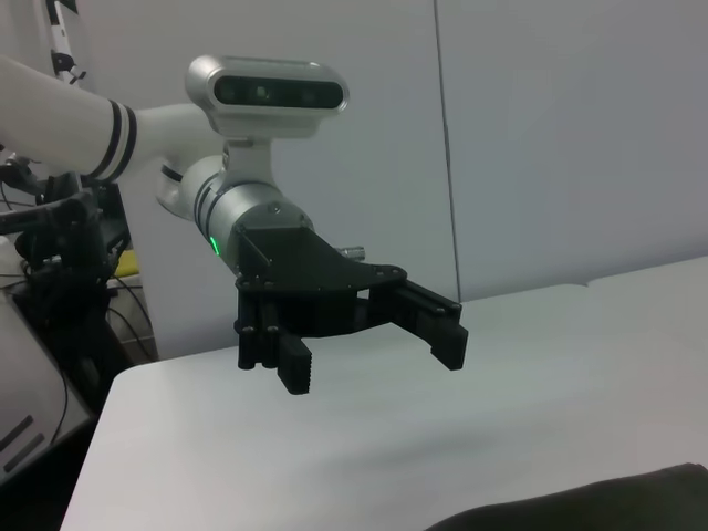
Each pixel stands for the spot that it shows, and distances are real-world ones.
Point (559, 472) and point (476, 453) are 7 cm apart.
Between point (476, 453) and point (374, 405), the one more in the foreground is point (476, 453).
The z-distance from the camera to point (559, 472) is 49 cm.
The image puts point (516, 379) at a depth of 64 cm.
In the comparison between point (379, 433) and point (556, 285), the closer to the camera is point (379, 433).
